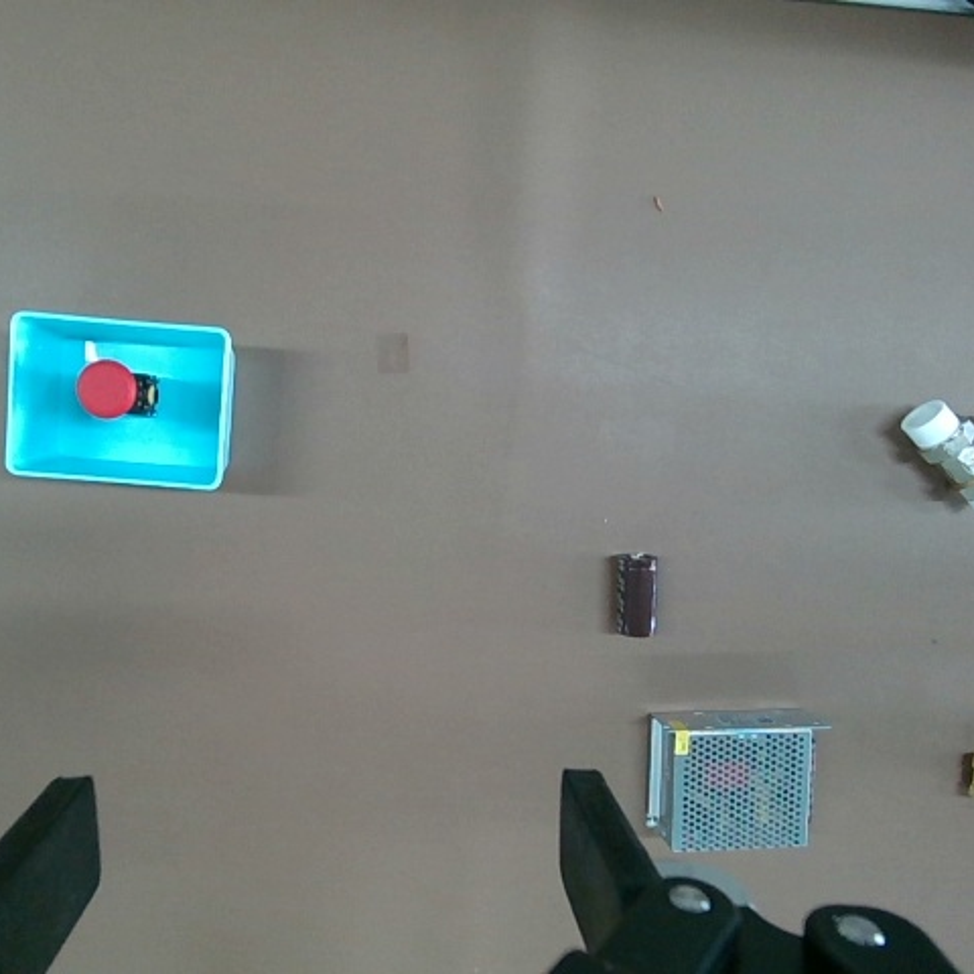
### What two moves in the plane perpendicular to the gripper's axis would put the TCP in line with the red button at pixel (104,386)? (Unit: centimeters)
Left: 17.1 cm / up: 10.2 cm

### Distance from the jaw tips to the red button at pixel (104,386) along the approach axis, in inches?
Approximately 13.9 in

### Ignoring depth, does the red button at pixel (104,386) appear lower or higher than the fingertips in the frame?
Higher

